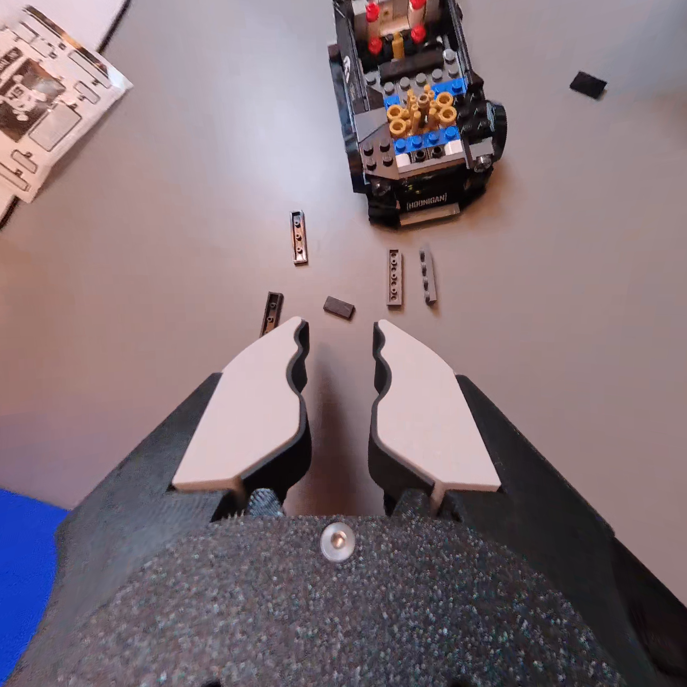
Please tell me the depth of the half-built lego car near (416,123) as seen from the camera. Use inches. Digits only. 5.4
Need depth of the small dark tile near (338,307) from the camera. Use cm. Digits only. 15.9
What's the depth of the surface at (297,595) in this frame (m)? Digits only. 0.043
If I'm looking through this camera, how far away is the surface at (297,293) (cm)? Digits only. 16.6
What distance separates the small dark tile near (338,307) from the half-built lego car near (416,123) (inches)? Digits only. 3.8
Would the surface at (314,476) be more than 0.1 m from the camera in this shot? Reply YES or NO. YES
